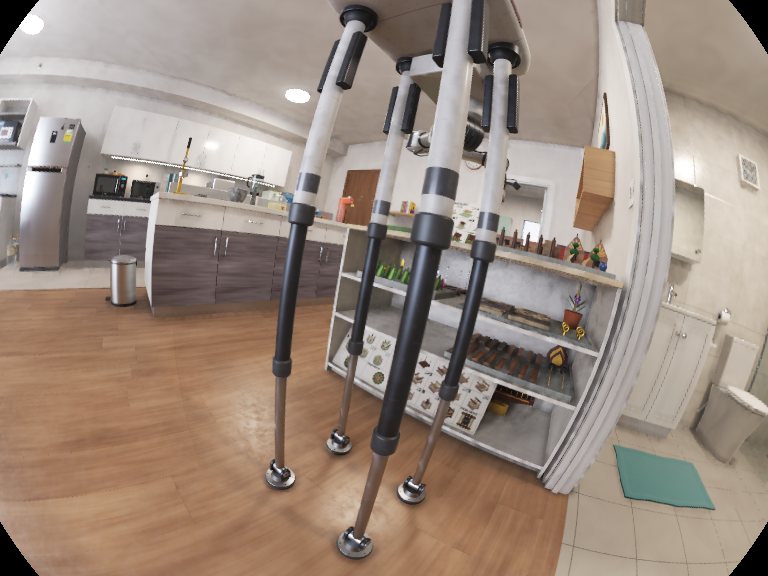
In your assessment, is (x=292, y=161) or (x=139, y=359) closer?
(x=139, y=359)

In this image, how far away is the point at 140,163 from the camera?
2.455m

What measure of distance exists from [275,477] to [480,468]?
766 mm

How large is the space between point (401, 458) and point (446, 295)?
72.8 cm

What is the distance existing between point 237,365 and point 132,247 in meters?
2.787

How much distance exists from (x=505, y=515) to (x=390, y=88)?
383.6cm

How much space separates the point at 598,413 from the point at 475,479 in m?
0.512

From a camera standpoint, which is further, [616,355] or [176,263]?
[176,263]

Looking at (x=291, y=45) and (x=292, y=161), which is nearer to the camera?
(x=291, y=45)

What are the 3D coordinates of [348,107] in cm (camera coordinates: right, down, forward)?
(-52.6, -267.5, 338.0)

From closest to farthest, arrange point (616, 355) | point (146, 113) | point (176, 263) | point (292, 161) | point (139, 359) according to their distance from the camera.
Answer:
point (616, 355) → point (139, 359) → point (176, 263) → point (146, 113) → point (292, 161)

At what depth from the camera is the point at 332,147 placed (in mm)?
4831

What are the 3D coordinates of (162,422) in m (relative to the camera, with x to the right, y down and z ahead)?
(-0.839, 0.510, 0.693)

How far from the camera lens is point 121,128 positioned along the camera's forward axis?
6.087 ft

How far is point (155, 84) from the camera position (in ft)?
6.424

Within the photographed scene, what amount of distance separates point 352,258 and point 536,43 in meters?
2.305

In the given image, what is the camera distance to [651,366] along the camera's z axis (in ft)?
3.344

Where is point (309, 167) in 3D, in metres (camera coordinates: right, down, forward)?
(-0.153, -0.248, 0.506)

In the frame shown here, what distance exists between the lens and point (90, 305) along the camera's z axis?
121.2cm

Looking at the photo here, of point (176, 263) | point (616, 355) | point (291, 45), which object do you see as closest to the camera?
point (616, 355)

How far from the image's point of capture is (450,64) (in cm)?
31.0

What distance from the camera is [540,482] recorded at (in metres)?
0.768

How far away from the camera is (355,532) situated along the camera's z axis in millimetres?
462
